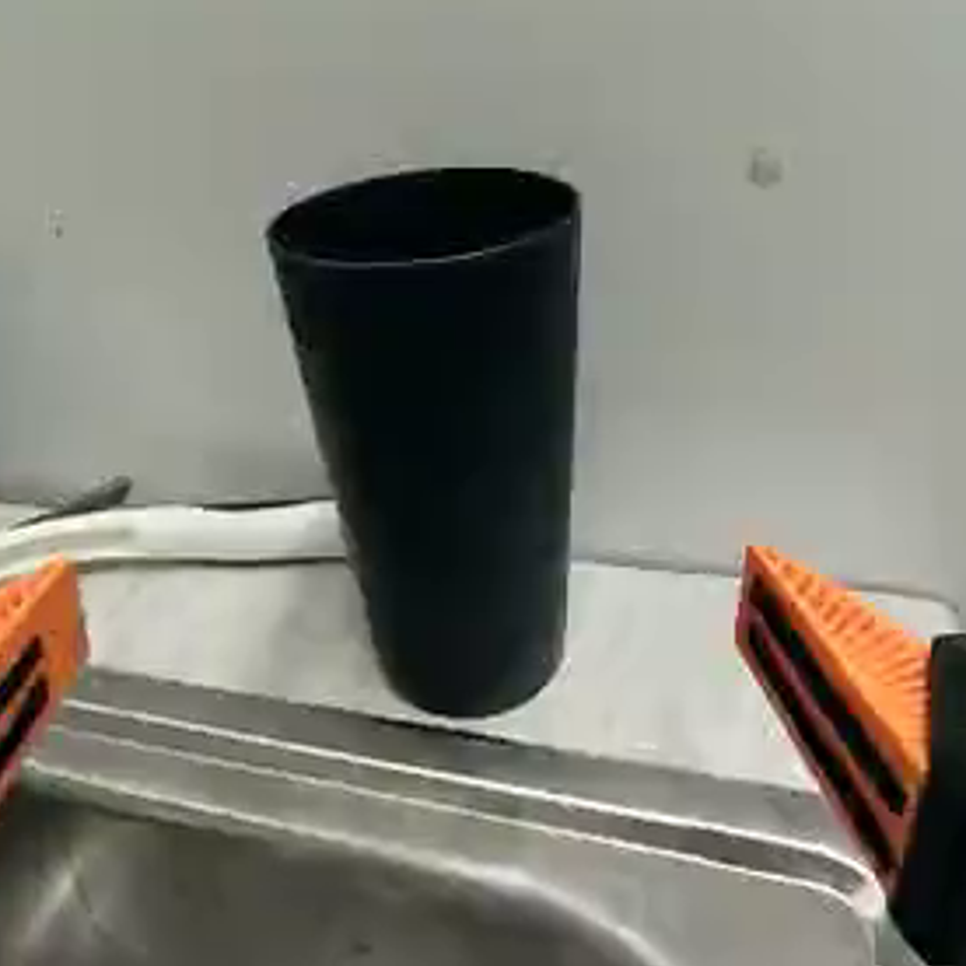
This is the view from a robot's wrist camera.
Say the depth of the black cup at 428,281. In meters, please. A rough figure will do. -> 0.21 m from the camera.
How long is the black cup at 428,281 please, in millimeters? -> Approximately 183 mm.
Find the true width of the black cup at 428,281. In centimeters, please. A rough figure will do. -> 8 cm or so.
